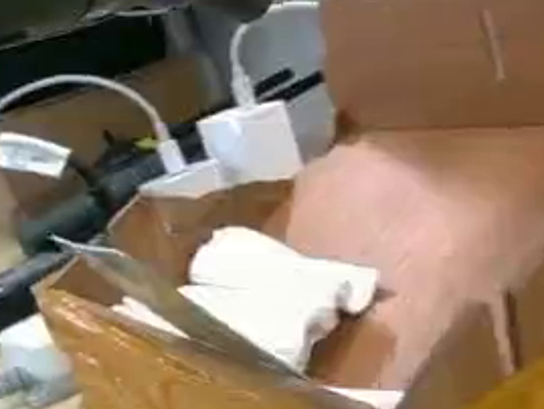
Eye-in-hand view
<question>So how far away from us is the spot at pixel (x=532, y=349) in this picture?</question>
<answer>0.165 metres</answer>
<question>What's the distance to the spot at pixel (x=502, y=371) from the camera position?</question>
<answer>0.160 metres</answer>
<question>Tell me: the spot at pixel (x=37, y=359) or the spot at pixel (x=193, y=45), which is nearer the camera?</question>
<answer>the spot at pixel (x=37, y=359)</answer>
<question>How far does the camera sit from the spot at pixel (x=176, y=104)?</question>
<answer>0.863 metres</answer>
